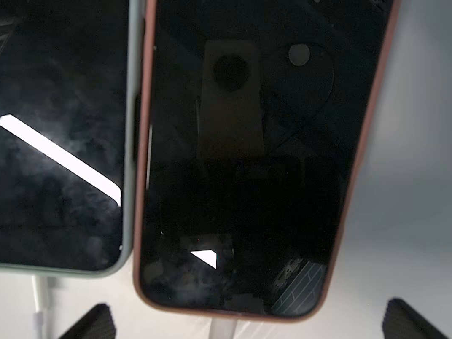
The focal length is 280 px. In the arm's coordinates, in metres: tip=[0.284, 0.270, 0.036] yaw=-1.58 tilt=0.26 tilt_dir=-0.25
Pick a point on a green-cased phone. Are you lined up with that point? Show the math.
Green-cased phone: pixel (8, 84)
Spot straight below the gripper: (237, 279)
Error right in the picture: about -0.072 m
Error up in the picture: about 0.068 m
Picture right, in the arm's axes = (cos(yaw), sin(yaw)) = (cos(-1.58), sin(-1.58)) = (-0.009, -1.000)
Picture up, in the arm's axes = (-sin(yaw), cos(yaw)) = (1.000, -0.009)
Move = error right * picture right + error up * picture up = -0.072 * (-0.009, -1.000) + 0.068 * (1.000, -0.009) = (0.069, 0.071) m
New position = tip + move = (0.284, 0.270) + (0.069, 0.071) = (0.353, 0.341) m
Distance to move = sqrt(0.069^2 + 0.071^2) = 0.099 m
Lined up (within 0.02 m)? 0.099 >= 0.02, so no
